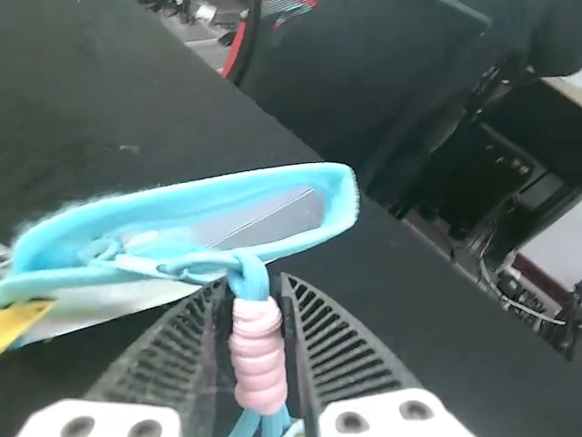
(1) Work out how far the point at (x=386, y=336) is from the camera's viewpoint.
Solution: 36.7 cm
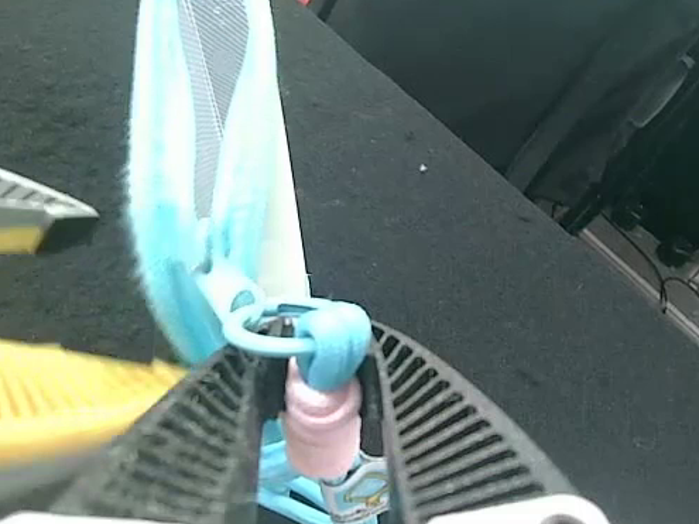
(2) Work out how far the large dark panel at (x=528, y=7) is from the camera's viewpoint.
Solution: 72.1 cm
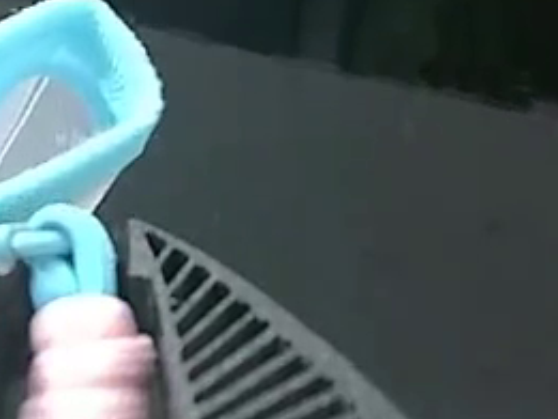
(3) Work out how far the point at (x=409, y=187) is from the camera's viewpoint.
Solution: 39.0 cm
